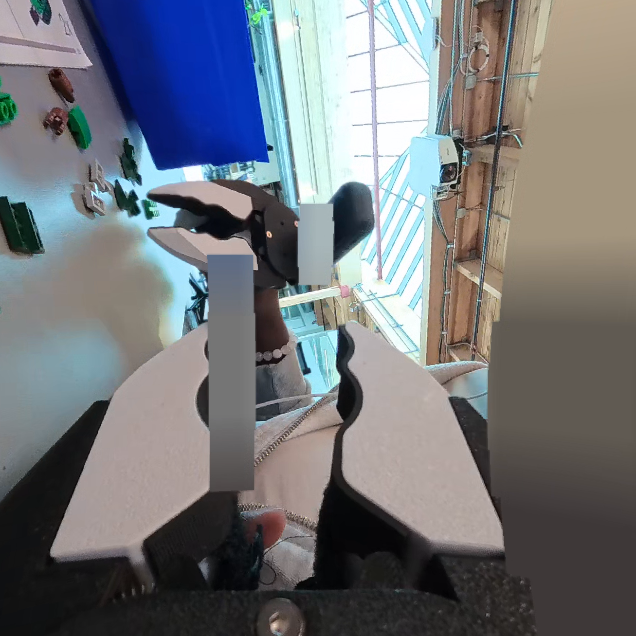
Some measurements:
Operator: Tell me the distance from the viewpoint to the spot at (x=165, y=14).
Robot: Close to 288 millimetres.
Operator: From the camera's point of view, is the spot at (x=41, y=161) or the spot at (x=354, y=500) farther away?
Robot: The spot at (x=41, y=161) sits farther back.
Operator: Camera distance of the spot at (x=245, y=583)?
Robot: Maybe 173 millimetres.
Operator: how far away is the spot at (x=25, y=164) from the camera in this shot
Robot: About 143 millimetres.
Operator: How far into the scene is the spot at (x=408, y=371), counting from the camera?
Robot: That's 103 millimetres.
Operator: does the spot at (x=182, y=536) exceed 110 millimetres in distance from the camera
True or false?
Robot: false
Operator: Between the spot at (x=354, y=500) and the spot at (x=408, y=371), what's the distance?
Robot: My estimate is 43 millimetres.
